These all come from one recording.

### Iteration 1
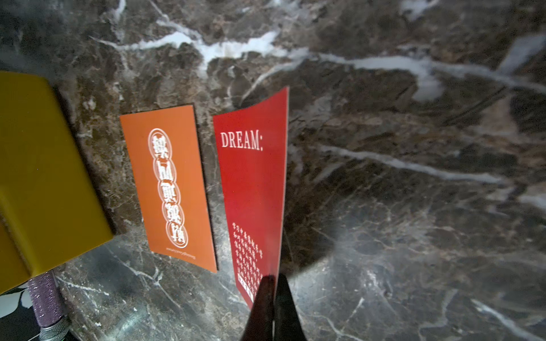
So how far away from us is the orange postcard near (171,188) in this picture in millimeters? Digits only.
185

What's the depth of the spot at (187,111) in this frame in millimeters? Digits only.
153


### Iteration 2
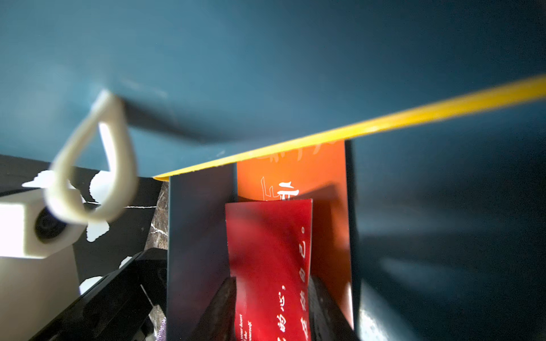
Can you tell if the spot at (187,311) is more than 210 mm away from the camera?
no

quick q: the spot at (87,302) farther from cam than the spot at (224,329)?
yes

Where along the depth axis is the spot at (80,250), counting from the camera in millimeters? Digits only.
485

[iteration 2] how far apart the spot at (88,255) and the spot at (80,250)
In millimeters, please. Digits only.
23

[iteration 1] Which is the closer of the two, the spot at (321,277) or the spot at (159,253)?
spot at (321,277)

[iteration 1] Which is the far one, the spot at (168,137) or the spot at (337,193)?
spot at (168,137)

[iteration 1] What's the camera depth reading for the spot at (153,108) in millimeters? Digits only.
171

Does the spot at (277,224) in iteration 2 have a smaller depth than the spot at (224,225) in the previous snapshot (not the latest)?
yes

